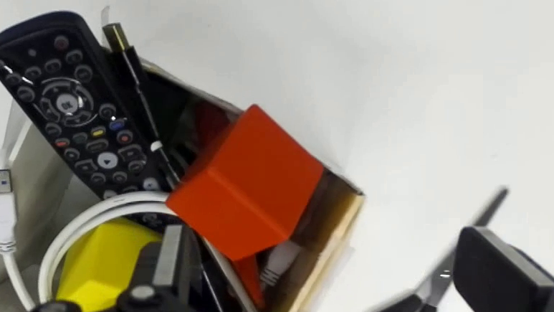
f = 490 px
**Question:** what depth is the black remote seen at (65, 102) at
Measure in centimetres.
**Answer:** About 22.9 cm from the camera.

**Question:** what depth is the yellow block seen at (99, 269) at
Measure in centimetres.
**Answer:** About 25.5 cm from the camera.

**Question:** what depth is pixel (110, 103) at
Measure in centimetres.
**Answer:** About 23.6 cm from the camera.

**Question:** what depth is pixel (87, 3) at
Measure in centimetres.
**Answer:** About 34.2 cm from the camera.

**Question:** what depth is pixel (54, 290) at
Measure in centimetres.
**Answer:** About 28.8 cm from the camera.

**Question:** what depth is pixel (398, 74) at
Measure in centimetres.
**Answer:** About 34.5 cm from the camera.

